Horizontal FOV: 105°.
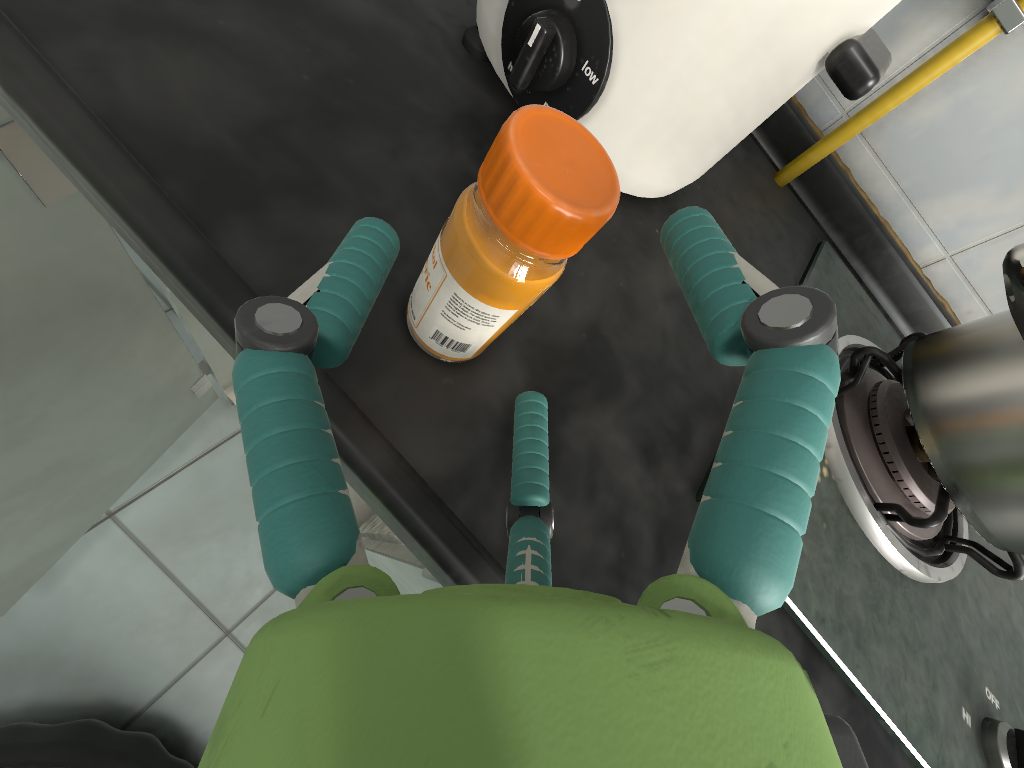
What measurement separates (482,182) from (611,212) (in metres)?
0.04

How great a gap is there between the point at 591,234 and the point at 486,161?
0.116 ft

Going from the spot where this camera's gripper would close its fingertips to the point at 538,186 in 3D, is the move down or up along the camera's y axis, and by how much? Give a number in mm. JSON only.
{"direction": "up", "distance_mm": 26}

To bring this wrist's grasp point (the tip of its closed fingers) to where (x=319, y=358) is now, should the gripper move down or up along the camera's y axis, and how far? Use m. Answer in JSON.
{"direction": "down", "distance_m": 0.018}

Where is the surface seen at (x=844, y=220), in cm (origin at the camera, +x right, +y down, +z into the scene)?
(38.9, -19.1, 45.7)

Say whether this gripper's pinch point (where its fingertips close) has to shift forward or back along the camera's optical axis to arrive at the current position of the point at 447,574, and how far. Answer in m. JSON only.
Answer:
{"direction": "forward", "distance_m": 0.032}

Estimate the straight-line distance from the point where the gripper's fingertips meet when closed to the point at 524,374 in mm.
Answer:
79

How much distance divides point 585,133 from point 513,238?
0.04 metres

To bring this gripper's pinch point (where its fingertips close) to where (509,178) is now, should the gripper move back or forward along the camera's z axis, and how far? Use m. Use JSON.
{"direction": "back", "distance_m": 0.028}

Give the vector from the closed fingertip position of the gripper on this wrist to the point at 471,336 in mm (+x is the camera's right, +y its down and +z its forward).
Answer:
(-22, 4, 30)

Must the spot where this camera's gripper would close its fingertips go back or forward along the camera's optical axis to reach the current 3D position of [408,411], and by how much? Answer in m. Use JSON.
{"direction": "forward", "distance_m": 0.042}

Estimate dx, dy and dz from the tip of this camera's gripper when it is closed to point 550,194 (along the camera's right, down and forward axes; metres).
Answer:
(0.004, -0.024, -0.030)

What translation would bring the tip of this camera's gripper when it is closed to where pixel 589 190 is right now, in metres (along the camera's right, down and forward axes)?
(0.016, -0.030, -0.021)

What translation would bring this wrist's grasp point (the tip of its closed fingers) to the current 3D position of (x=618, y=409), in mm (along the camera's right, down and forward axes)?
(57, 38, 99)

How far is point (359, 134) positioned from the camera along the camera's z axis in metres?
0.20

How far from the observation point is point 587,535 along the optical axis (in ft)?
0.63

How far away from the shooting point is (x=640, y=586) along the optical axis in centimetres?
19.7

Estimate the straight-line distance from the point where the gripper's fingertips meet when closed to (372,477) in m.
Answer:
0.09

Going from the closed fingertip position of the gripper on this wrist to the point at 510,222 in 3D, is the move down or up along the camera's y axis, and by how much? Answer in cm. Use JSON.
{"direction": "up", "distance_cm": 2.1}

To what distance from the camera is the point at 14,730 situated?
523 mm
